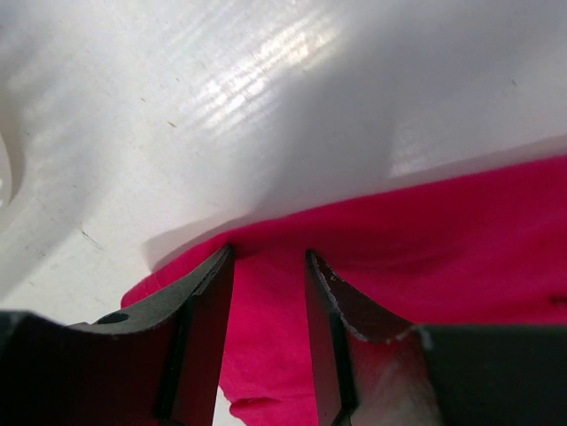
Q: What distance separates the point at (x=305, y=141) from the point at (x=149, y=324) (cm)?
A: 8.4 centimeters.
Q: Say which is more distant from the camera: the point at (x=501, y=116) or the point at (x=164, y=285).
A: The point at (x=164, y=285).
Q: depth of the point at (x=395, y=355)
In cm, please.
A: 4.1 centimeters.
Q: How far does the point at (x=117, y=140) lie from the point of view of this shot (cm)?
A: 14.3 centimeters.
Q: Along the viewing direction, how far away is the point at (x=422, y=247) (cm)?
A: 13.7 centimeters.
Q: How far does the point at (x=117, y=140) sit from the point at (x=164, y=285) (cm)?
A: 7.1 centimeters.
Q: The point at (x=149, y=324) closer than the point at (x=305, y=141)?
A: Yes.
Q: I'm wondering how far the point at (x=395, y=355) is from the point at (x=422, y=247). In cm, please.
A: 10.5 centimeters.
